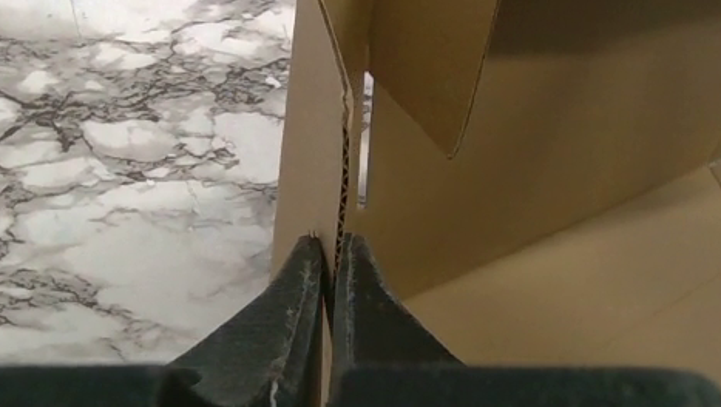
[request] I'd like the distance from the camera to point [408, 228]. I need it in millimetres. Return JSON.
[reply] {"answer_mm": 266}
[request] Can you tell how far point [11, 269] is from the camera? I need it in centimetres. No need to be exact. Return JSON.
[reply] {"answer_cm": 25}
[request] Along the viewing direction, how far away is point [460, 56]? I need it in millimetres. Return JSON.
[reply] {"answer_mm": 178}
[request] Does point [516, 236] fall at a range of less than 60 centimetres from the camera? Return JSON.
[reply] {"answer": true}
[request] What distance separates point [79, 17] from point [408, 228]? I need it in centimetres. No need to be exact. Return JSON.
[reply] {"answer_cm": 19}
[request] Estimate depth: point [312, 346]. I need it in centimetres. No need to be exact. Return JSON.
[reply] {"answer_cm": 9}
